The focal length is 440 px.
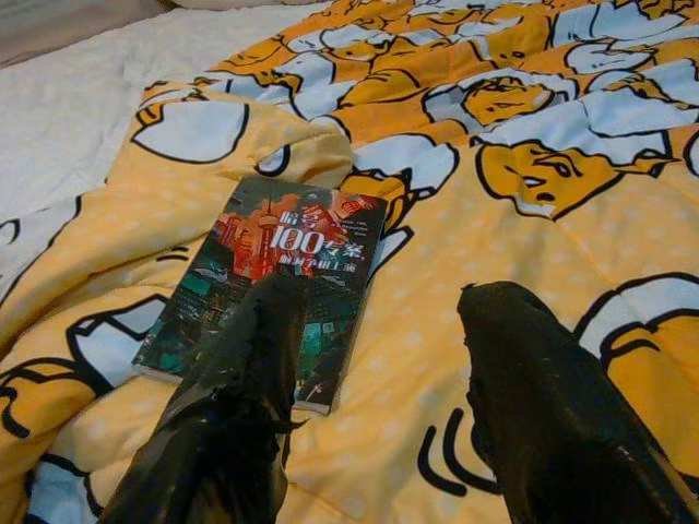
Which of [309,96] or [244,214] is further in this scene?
[309,96]

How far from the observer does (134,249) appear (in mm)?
354

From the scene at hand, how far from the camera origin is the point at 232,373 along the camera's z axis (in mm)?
66

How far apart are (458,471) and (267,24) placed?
1.132m

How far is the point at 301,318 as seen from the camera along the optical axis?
10.1 centimetres

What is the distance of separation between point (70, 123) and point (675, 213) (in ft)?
2.800

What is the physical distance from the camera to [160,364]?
0.293 metres

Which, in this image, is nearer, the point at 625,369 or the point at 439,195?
the point at 625,369

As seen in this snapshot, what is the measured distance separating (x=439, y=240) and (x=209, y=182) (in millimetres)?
219

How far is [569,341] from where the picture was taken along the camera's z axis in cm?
7.5

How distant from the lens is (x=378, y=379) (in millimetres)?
267

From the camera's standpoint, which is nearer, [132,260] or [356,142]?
[132,260]

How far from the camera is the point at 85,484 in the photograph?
0.838ft

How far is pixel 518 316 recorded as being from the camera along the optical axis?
82 mm

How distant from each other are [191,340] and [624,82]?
0.541 meters

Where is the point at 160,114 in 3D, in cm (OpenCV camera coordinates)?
(-22.0, -16.9, 51.5)

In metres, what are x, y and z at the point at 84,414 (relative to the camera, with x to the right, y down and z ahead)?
(-0.160, 0.094, 0.269)

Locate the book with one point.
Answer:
(246,246)
